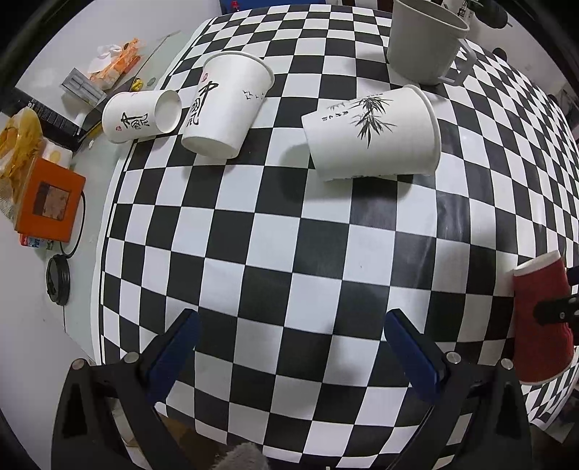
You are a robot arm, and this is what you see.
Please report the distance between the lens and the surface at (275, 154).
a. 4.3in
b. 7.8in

b. 7.8in

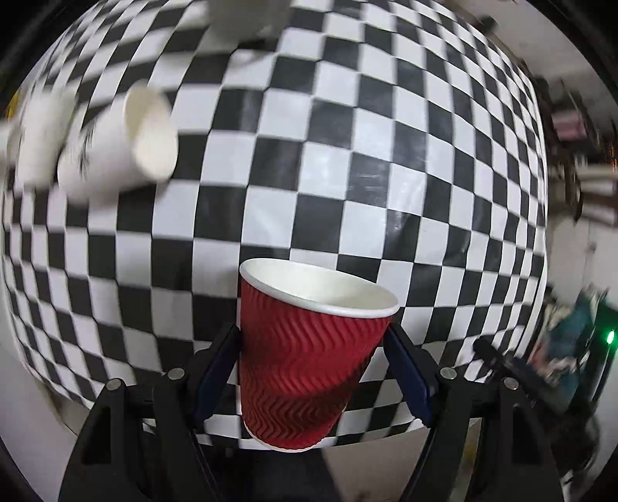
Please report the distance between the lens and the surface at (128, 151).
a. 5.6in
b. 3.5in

b. 3.5in

